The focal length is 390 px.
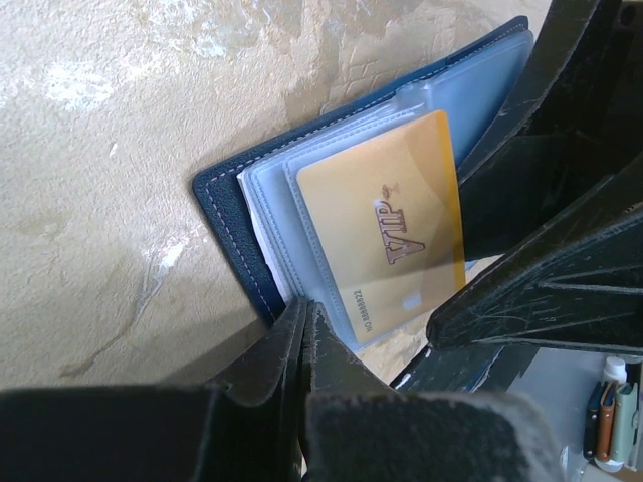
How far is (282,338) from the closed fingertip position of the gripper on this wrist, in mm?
45

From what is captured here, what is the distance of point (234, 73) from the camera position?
0.396 ft

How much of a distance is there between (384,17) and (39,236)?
0.15 m

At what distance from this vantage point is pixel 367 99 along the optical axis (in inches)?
5.50

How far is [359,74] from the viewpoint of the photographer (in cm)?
15.8

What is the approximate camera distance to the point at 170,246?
115 mm

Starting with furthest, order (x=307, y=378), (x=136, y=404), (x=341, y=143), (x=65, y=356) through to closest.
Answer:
1. (x=341, y=143)
2. (x=65, y=356)
3. (x=307, y=378)
4. (x=136, y=404)

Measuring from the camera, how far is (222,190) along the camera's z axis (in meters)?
0.12

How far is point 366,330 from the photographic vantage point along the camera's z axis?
156 mm

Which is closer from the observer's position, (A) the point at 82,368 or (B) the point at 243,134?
(A) the point at 82,368

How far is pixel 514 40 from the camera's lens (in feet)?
0.50

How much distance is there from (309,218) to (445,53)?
0.13 metres

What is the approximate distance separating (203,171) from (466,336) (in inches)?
3.73

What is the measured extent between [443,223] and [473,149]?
33 mm

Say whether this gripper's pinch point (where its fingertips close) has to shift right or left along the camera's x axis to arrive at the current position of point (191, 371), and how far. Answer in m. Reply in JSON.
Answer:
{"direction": "left", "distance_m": 0.036}

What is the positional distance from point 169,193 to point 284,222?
0.04m

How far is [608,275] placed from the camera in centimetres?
11.5

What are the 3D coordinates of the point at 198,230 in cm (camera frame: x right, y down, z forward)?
(-4.0, -0.4, 12.1)

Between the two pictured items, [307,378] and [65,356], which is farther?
[65,356]

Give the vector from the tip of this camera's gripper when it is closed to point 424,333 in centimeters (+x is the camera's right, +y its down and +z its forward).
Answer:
(6.5, 2.8, 8.1)

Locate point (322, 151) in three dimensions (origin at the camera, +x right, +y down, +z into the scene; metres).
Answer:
(-0.002, -0.029, 0.122)

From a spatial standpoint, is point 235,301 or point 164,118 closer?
point 164,118

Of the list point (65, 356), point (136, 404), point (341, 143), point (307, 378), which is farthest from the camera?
point (341, 143)

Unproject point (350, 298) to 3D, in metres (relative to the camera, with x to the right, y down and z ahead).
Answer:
(0.008, 0.020, 0.147)

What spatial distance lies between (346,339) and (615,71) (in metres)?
0.14

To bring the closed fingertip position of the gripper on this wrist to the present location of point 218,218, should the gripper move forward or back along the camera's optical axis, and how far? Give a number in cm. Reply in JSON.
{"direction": "back", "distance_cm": 2.7}

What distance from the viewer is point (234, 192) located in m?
0.12
